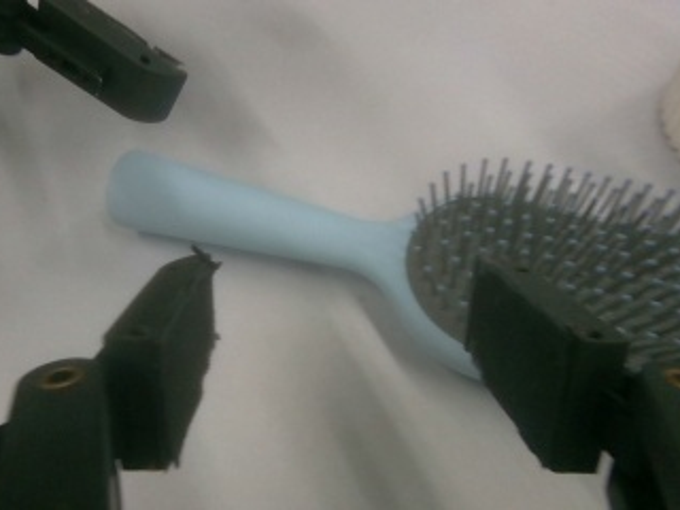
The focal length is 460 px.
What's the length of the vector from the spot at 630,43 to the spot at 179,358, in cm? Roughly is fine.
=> 28 centimetres
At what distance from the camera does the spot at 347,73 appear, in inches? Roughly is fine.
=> 9 inches
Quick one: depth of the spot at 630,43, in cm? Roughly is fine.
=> 25 centimetres
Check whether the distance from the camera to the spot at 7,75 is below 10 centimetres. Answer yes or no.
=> No
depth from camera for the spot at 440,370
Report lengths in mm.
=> 152 millimetres
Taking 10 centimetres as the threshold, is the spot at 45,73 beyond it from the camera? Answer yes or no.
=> Yes
